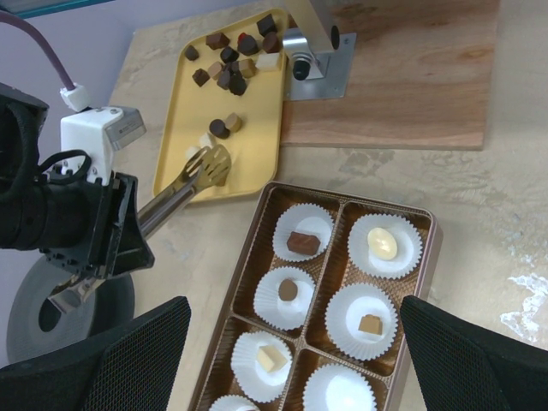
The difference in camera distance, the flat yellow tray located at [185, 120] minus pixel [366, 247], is 8.8 inches.
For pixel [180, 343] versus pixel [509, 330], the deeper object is pixel [509, 330].
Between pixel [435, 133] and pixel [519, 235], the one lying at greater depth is pixel [435, 133].
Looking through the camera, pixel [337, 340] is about 14.6 inches away.
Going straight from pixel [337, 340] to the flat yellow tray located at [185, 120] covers 16.8 inches.
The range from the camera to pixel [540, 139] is 14.0 inches.
